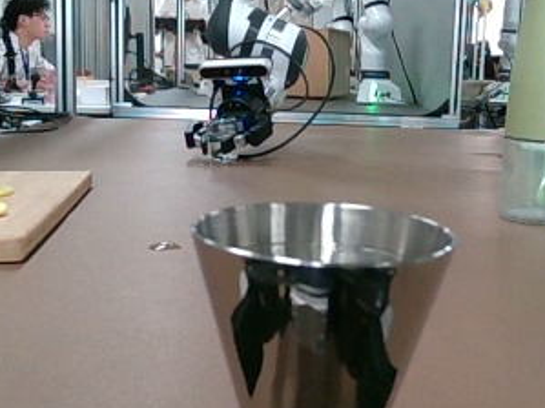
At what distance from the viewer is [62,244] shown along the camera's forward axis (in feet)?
1.848

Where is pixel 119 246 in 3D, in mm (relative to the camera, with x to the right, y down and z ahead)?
(-120, 34, 567)

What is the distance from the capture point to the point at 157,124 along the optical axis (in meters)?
1.707

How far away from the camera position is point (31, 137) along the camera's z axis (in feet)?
4.419

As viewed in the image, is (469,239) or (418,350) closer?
(418,350)

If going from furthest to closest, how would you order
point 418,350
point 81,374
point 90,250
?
point 90,250 > point 418,350 > point 81,374

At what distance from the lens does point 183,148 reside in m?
1.241

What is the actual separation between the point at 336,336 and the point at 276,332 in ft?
0.033

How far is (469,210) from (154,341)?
0.468 meters

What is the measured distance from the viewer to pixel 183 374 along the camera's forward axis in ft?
1.100

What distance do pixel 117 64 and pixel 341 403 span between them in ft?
8.065

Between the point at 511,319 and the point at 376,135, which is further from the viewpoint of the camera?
the point at 376,135

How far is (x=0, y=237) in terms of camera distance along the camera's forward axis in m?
0.512

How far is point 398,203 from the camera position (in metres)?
0.774

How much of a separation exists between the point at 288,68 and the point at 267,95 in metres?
0.072

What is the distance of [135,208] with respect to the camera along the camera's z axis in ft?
2.354

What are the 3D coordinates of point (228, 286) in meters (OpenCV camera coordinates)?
(-0.007, 0.014, 0.121)
